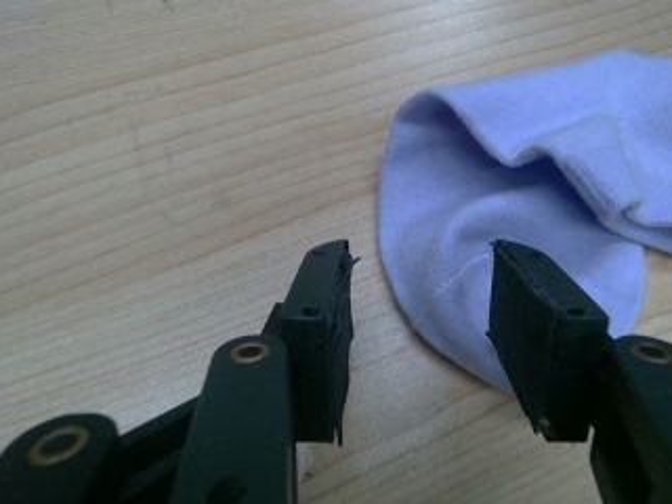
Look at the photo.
the spot at 330,206 range from camera - 0.141 m.
range to the spot at 141,200 - 0.143 m.
camera range to the spot at 309,72 - 0.165 m.
farther of the spot at 91,99 and the spot at 309,425 - The spot at 91,99.
